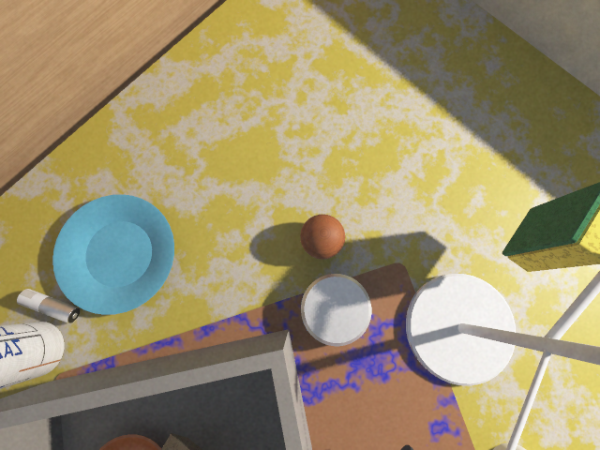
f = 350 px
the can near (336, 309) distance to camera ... 42.1 centimeters.
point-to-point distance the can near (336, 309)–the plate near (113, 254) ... 29.7 centimeters.
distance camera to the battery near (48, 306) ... 43.6 centimeters.
